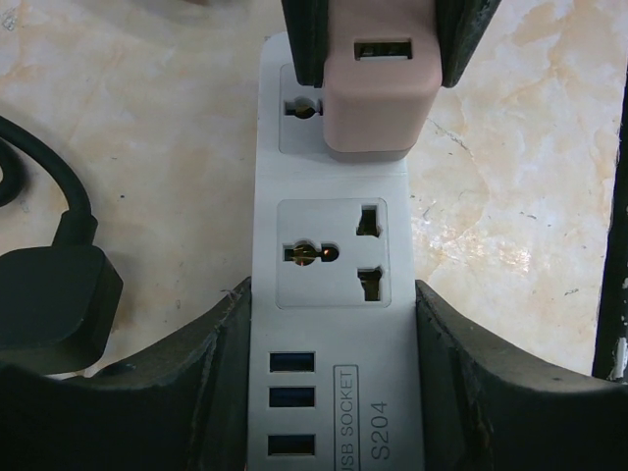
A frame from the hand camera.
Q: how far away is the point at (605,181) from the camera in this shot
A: It's 0.17m away.
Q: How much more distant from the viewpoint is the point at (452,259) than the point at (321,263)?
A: Depth difference is 0.03m.
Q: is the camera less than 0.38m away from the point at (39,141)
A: Yep.
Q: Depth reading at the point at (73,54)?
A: 0.18m from the camera.
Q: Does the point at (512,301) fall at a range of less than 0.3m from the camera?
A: Yep.
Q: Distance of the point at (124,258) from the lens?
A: Looks like 0.16m.
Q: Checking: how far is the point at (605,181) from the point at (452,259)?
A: My estimate is 0.07m.
